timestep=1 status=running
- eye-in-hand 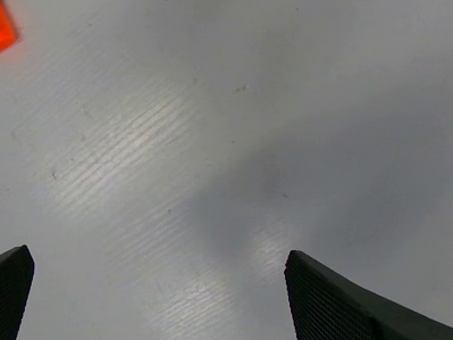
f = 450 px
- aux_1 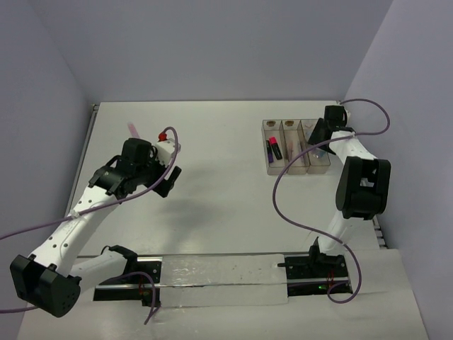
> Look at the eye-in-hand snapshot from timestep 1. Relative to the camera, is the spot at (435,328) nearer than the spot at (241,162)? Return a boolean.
True
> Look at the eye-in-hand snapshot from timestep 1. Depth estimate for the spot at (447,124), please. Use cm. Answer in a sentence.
The camera sees the spot at (447,124) at a depth of 30.1 cm.
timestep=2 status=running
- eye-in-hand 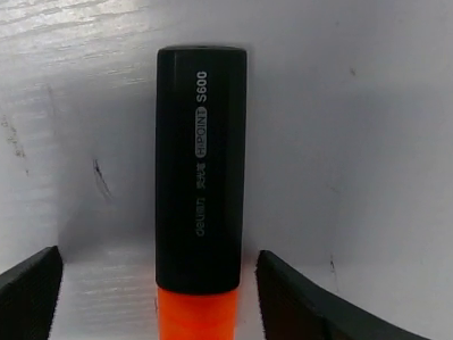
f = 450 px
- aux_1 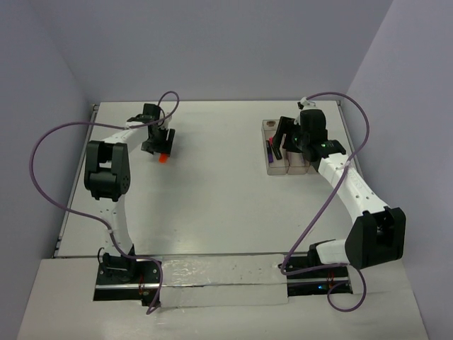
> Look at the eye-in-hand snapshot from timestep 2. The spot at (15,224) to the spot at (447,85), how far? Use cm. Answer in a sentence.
The real-world distance between the spot at (15,224) and the spot at (447,85) is approximately 13.8 cm.
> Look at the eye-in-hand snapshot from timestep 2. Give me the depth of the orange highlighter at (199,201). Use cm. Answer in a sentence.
Judging by eye, the orange highlighter at (199,201) is 12.5 cm from the camera.
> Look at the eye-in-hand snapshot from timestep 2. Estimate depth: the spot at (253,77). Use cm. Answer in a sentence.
The spot at (253,77) has a depth from the camera of 12.8 cm.
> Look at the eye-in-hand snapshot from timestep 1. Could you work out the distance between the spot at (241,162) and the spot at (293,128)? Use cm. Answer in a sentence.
The distance separating the spot at (241,162) and the spot at (293,128) is roughly 4.1 cm.
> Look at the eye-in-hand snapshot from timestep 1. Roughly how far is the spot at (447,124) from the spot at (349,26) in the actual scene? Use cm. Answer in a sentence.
The segment joining the spot at (447,124) and the spot at (349,26) has a length of 8.8 cm.
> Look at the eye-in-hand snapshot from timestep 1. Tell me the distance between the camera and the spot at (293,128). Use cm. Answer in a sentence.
In camera coordinates, the spot at (293,128) has a depth of 30.3 cm.
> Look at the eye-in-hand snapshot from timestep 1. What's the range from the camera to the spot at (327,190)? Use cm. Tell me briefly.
The spot at (327,190) sits 30.6 cm from the camera.
